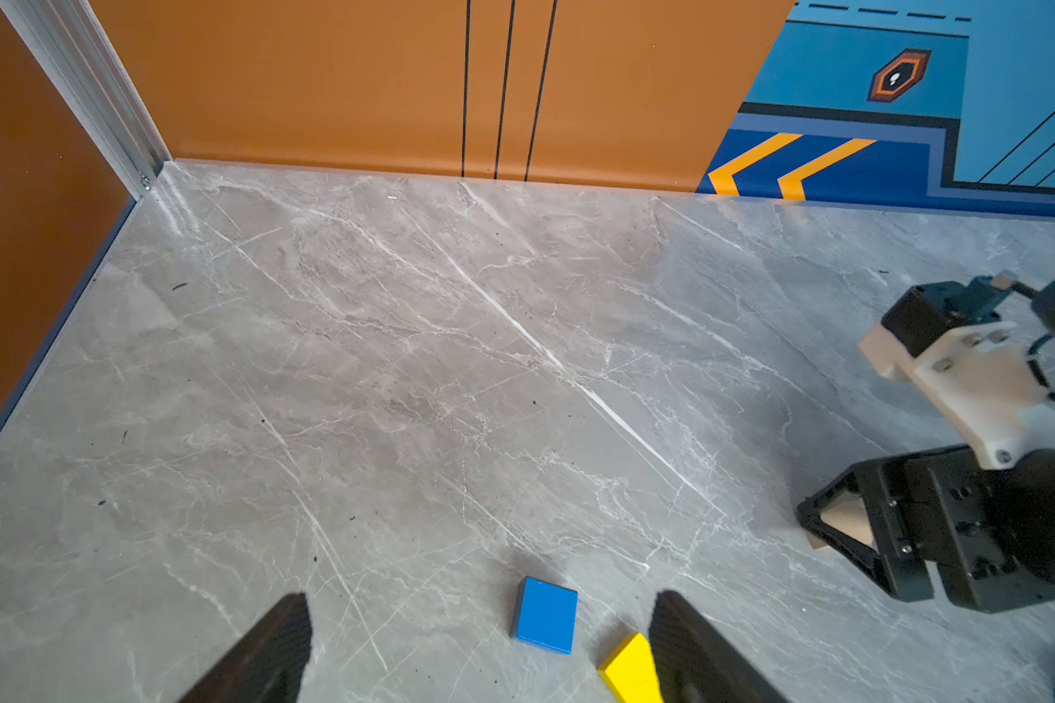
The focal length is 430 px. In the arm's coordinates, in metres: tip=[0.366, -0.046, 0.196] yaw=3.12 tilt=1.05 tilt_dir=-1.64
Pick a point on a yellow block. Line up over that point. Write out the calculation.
Yellow block: pixel (630, 675)
Where the gripper would land: (452, 653)
Gap right in the picture ≈ 0.097 m
Gap up in the picture ≈ -0.011 m
Picture right, in the arm's axes = (cos(yaw), sin(yaw)) = (cos(3.12), sin(3.12)) = (-1.000, 0.022)
Picture up, in the arm's axes = (-sin(yaw), cos(yaw)) = (-0.022, -1.000)
Move = gap right · picture right + gap up · picture up = 0.097 · (-1.000, 0.022) + (-0.011) · (-0.022, -1.000) = (-0.097, 0.013) m
Goal = tip + move = (0.366, -0.046) + (-0.097, 0.013) = (0.269, -0.033) m
Length of the move = √((-0.097)² + 0.013²) = 0.098 m
Lined up already (within 0.02 m)? 0.098 ≥ 0.02, so no
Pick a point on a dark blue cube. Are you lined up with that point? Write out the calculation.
Dark blue cube: pixel (545, 611)
Where the gripper would land: (452, 653)
Gap right in the picture ≈ 0.049 m
Gap up in the picture ≈ 0.017 m
Picture right, in the arm's axes = (cos(yaw), sin(yaw)) = (cos(3.12), sin(3.12)) = (-1.000, 0.022)
Picture up, in the arm's axes = (-sin(yaw), cos(yaw)) = (-0.022, -1.000)
Move = gap right · picture right + gap up · picture up = 0.049 · (-1.000, 0.022) + 0.017 · (-0.022, -1.000) = (-0.049, -0.016) m
Goal = tip + move = (0.366, -0.046) + (-0.049, -0.016) = (0.317, -0.062) m
Length of the move = √((-0.049)² + (-0.016)²) = 0.052 m
Lined up (within 0.02 m)? 0.052 ≥ 0.02, so no
